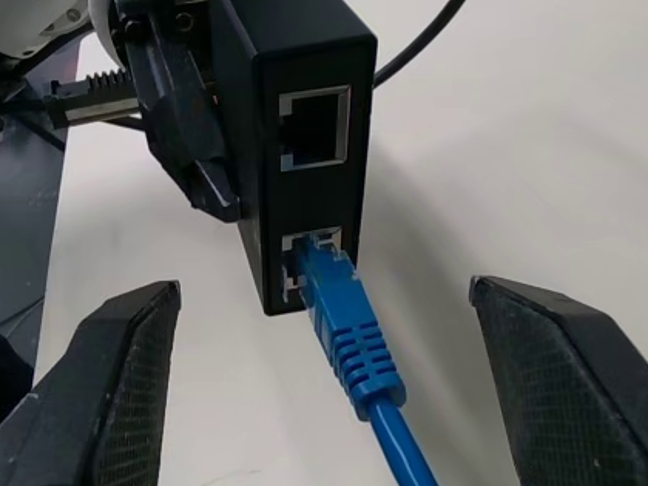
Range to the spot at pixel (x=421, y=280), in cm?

The spot at pixel (x=421, y=280) sits 26.3 cm from the camera.

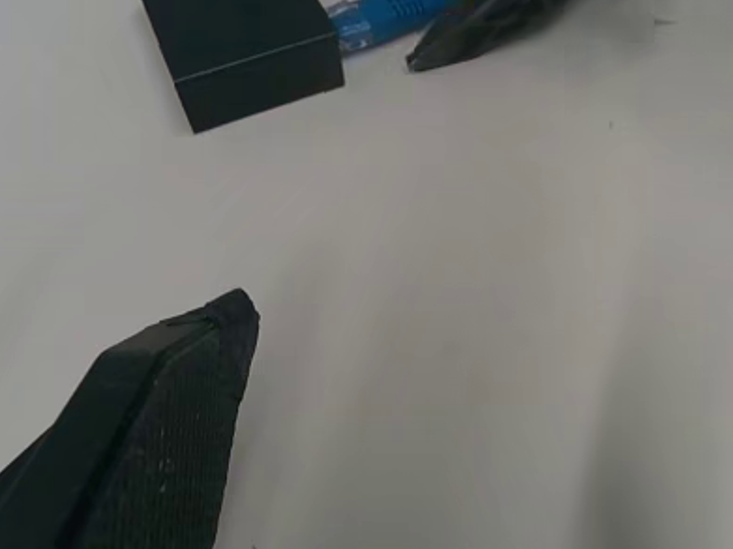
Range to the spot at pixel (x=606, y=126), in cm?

The spot at pixel (x=606, y=126) sits 19.6 cm from the camera.

